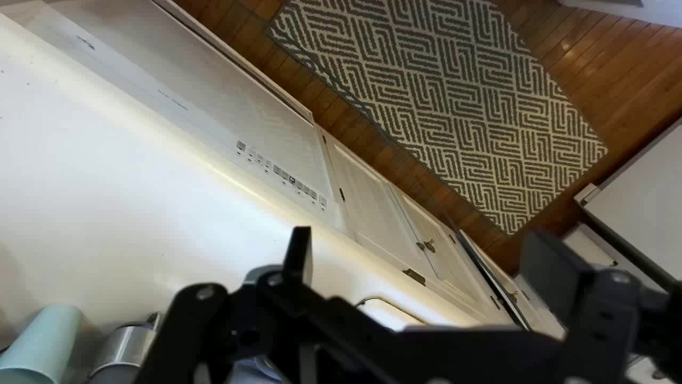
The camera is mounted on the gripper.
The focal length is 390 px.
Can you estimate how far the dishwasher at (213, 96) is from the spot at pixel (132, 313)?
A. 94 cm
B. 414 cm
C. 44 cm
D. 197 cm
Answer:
C. 44 cm
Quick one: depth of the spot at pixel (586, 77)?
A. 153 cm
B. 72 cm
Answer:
A. 153 cm
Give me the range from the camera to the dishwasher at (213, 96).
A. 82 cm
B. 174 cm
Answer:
A. 82 cm
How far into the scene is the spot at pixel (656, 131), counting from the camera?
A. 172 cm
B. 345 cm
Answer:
A. 172 cm
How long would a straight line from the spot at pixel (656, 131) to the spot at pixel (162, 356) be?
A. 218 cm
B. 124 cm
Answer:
A. 218 cm
